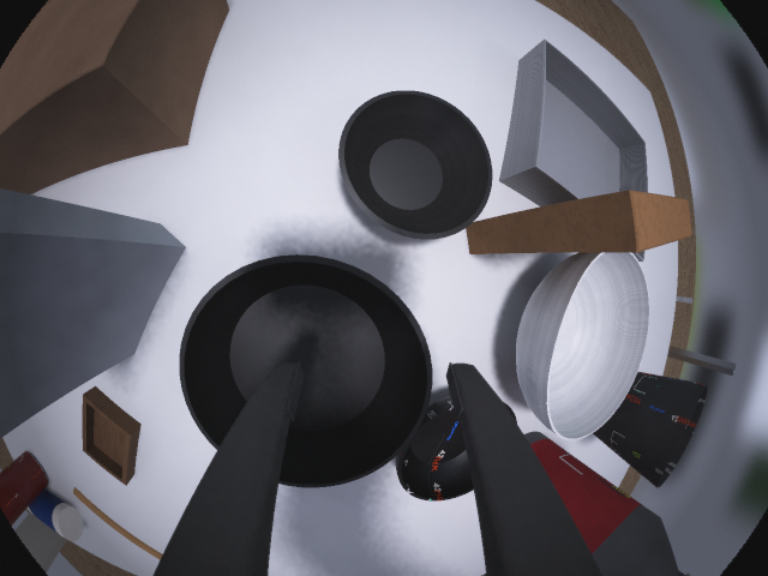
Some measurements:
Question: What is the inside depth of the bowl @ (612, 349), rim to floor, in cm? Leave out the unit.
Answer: 5.9

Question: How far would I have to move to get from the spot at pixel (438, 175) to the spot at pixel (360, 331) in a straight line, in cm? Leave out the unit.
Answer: 10.4

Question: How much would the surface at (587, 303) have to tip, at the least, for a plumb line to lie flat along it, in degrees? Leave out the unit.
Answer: 49

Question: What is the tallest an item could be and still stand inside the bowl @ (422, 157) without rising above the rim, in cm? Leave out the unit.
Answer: 2.6

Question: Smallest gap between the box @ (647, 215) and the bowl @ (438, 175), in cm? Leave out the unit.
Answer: 0.6

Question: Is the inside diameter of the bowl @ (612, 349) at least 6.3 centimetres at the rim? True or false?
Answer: True.

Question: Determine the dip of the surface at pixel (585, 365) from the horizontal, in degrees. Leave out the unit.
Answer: 49

